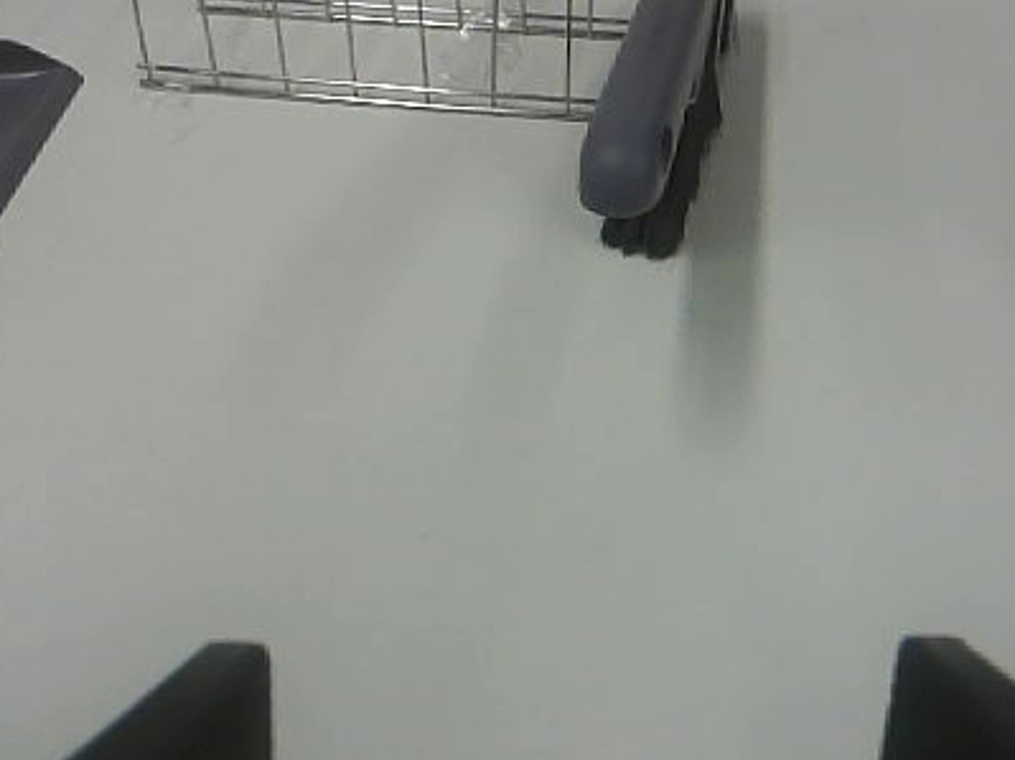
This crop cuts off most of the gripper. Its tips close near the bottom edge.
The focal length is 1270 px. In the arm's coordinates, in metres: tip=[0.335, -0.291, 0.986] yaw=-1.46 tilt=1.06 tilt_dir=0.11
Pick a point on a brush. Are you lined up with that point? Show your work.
Brush: at (662, 39)
Where the gripper would land if lowered straight down: below the image
Gap right in the image ≈ 0.041 m
Gap up in the image ≈ 0.366 m
Image right, in the arm's axes = (cos(yaw), sin(yaw)) = (cos(-1.46), sin(-1.46)) = (0.111, -0.994)
Image up, in the arm's axes = (-sin(yaw), cos(yaw)) = (0.994, 0.111)
Move = gap right * image right + gap up * image up = 0.041 * (0.111, -0.994) + 0.366 * (0.994, 0.111) = (0.368, 0.000) m
Target = tip + move = (0.335, -0.291) + (0.368, 0.000) = (0.703, -0.291) m
Length of the move = sqrt(0.368^2 + 0.000^2) = 0.368 m
Lined up (within 0.02 m)? 0.368 >= 0.02, so no
